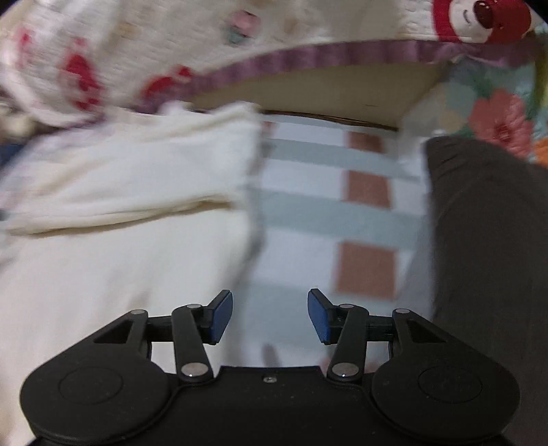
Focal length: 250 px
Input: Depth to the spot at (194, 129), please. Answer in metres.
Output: Depth: 0.394 metres.
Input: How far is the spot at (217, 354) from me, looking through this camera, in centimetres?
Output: Maybe 21.1 centimetres.
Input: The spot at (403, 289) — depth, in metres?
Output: Around 0.231 metres.
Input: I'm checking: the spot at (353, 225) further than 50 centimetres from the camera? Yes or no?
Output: no
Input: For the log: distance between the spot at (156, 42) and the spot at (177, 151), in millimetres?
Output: approx 319 millimetres
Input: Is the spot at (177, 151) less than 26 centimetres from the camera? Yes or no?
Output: no
